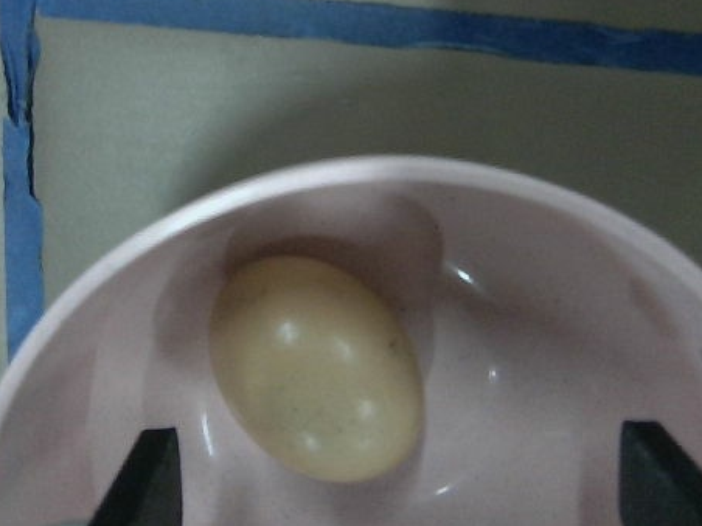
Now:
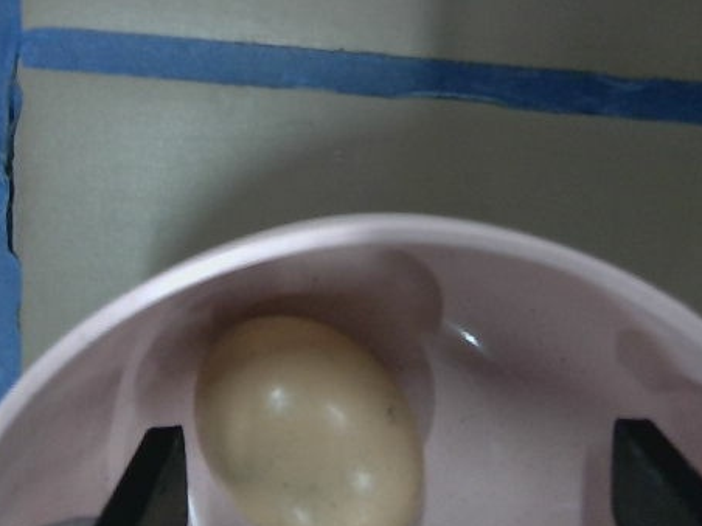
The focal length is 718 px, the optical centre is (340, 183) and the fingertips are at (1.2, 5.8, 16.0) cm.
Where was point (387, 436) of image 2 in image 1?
[390, 368]
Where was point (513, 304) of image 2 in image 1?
[511, 247]
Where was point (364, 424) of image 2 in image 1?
[368, 357]
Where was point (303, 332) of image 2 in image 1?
[311, 271]
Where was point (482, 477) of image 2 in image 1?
[479, 409]
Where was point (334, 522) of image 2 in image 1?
[340, 445]
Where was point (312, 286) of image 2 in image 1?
[319, 228]
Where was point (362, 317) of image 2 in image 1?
[367, 257]
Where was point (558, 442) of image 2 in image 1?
[552, 378]
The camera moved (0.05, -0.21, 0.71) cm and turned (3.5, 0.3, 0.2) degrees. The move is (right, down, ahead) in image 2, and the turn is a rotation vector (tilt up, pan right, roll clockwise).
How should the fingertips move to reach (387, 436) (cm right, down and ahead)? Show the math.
Same point in image 1: (390, 368)
Lens distortion: small
With the camera's turn undone = (390, 368) rotated by (-3.5, -0.3, -0.2) degrees = (388, 415)
Parallax in y = 415 - 436 = -21 px
Pixels from centre = 415 - 183 = 232 px
Depth = (focal length * move down - pixels from centre * move ahead) / parallax = (718 * (-0.21) - 232 * 0.71) / (-21) = (-150.78 - 164.72) / (-21) = -315.5 / (-21) = 15.0 cm
Right of the camera = (x - centre x) * depth / focal length = (387 - 340) * 15.0 / 718 = 1.0 cm
Down from the camera = (y - centre y) * depth / focal length = (436 - 183) * 15.0 / 718 = 5.3 cm
Offset = (right, down, depth) - fingertips = (1.0, 5.3, 15.0) - (1.2, 5.8, 16.0) = (-0.2, -0.5, -1.0) cm
Would closing now pinch that exact spot? yes
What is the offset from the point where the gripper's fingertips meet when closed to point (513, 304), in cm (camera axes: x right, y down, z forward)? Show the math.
Same point in image 1: (511, 247)
Lens distortion: small
With the camera's turn undone = (511, 247) rotated by (-3.5, -0.3, -0.2) degrees = (509, 291)
Parallax in y = 291 - 304 = -13 px
Pixels from centre = 291 - 183 = 108 px
Depth = (focal length * move down - pixels from centre * move ahead) / parallax = (718 * (-0.21) - 108 * 0.71) / (-13) = (-150.78 - 76.68) / (-13) = -227.46 / (-13) = 17.5 cm
Right of the camera = (x - centre x) * depth / focal length = (513 - 340) * 17.5 / 718 = 4.2 cm
Down from the camera = (y - centre y) * depth / focal length = (304 - 183) * 17.5 / 718 = 2.9 cm
Offset = (right, down, depth) - fingertips = (4.2, 2.9, 17.5) - (1.2, 5.8, 16.0) = (3.0, -2.9, 1.5) cm
Would closing now pinch that exact spot? no
